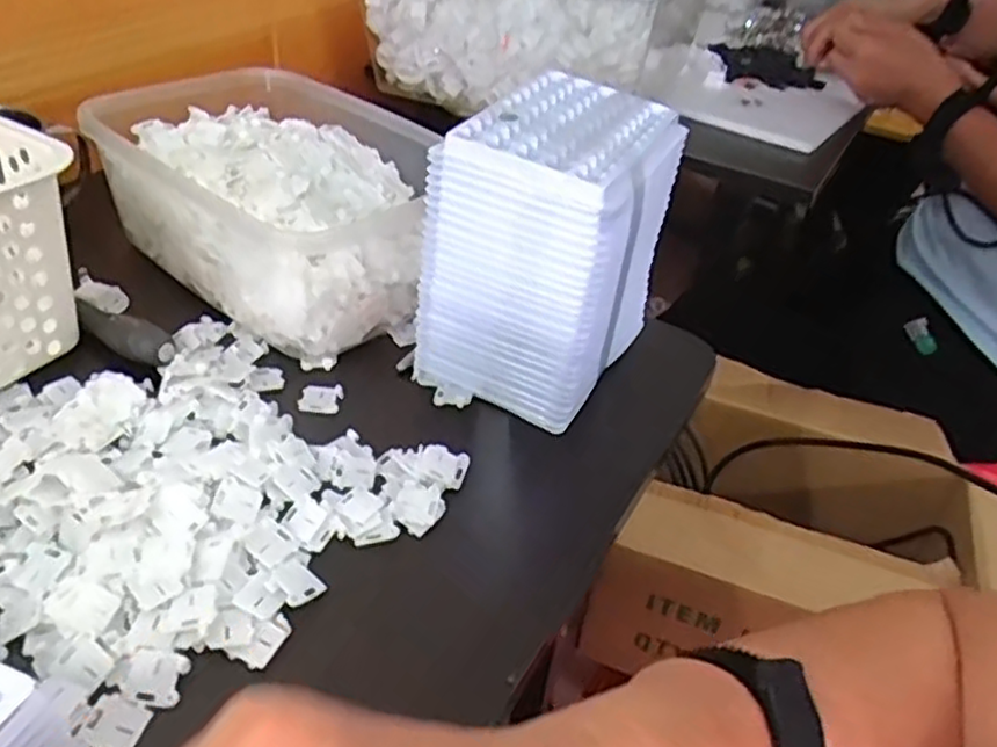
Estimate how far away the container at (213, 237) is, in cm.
53.3
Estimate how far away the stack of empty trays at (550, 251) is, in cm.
45.8
